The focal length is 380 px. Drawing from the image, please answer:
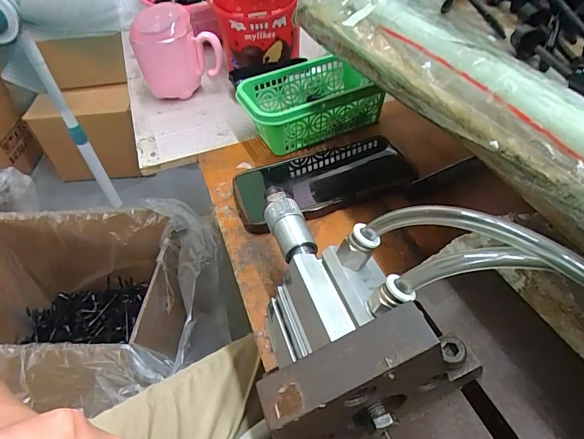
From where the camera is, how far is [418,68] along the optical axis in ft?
0.726

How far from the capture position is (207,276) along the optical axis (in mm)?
607

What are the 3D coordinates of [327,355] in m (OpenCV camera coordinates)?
(0.014, 0.053, 0.148)

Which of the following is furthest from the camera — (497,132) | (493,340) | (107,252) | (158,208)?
(107,252)

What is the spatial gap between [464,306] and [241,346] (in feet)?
1.002

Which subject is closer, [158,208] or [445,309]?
[445,309]

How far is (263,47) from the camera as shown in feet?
1.664

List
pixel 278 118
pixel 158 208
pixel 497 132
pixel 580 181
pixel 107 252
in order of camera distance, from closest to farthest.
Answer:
pixel 580 181, pixel 497 132, pixel 278 118, pixel 158 208, pixel 107 252

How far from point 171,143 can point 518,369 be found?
40.7 centimetres

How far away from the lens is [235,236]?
33.6cm

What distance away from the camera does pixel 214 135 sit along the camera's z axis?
45.8 cm

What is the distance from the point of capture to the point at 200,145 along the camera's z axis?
45.2 centimetres

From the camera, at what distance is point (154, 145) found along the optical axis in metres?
0.448

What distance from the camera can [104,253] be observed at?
0.853m

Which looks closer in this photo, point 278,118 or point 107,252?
point 278,118

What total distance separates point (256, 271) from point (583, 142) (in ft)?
0.732

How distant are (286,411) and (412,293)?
0.226 ft

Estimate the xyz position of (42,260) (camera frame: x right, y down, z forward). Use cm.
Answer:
(-57.0, 9.4, 86.9)

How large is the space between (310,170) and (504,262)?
29.7 cm

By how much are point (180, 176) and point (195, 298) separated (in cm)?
108.8

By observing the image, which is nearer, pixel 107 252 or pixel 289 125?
pixel 289 125

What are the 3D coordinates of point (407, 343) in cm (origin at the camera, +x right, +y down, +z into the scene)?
(4.2, 4.5, 13.8)

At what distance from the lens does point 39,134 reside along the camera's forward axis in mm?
1538
